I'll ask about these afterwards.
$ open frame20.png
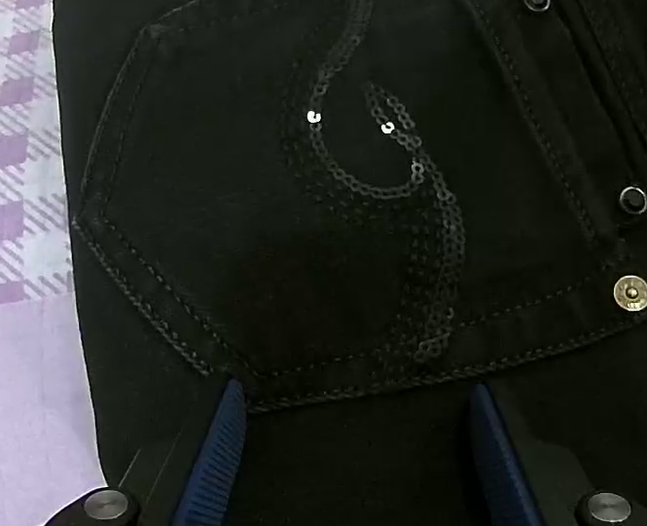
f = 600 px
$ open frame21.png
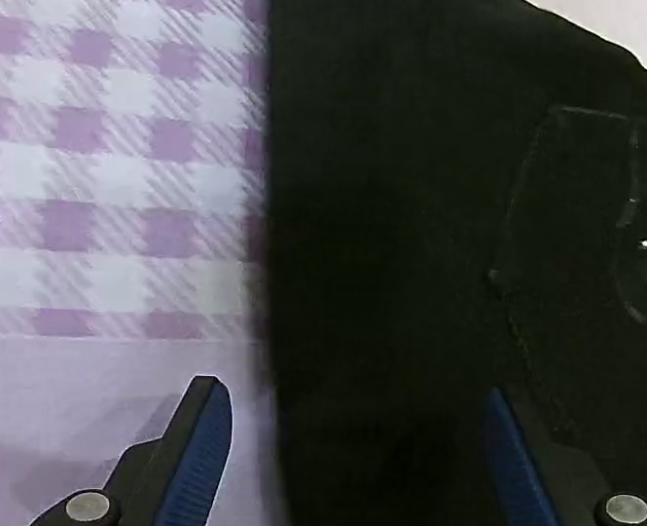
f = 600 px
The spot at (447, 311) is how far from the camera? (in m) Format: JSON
{"result_m": 0.137}
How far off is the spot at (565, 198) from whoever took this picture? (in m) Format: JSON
{"result_m": 0.162}
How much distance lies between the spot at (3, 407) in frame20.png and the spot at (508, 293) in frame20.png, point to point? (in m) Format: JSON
{"result_m": 0.130}
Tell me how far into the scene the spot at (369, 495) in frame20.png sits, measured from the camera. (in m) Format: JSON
{"result_m": 0.117}
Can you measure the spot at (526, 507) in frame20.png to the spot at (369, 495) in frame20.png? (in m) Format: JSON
{"result_m": 0.045}
